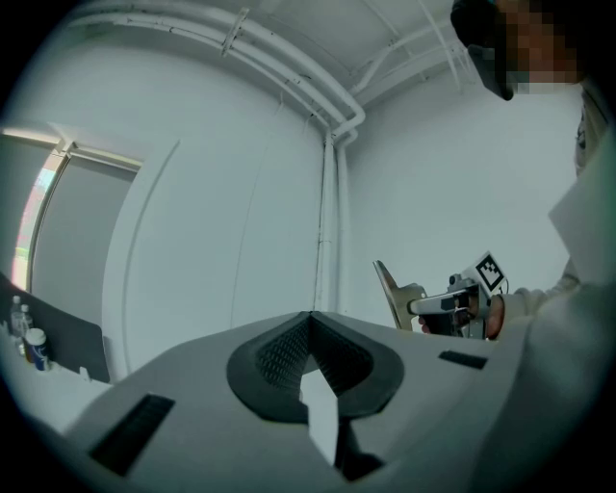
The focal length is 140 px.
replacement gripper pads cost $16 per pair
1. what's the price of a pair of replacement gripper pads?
$16 per pair
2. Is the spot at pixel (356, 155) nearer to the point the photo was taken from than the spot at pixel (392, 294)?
No.
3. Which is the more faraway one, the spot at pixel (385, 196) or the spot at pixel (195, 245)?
spot at pixel (385, 196)
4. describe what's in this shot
A fisheye view past dark gripper jaws shows a white room with pipes along the wall and ceiling, a window with grey shades, a few bottles and a cup at the left, and a person at the right with a tagged handheld device.
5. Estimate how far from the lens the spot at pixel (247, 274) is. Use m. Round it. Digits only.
0.66
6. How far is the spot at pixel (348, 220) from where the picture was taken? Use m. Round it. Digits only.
1.07
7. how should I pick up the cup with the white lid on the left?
Grip it gently around the sides and keep it upright in case there's liquid in it.
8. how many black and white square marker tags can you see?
There is one, on the device at the right.
